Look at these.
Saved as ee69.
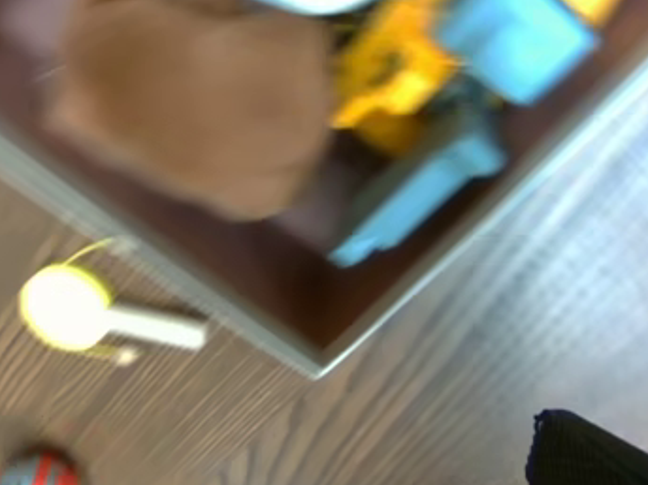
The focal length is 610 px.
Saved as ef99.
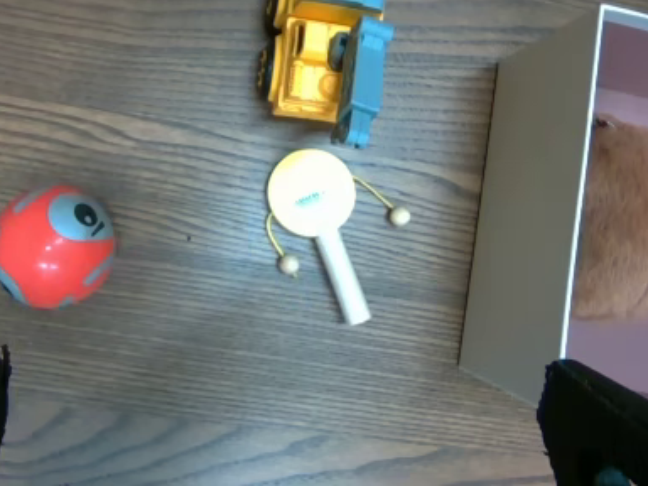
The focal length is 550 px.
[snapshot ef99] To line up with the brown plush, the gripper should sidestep right.
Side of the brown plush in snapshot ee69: left.
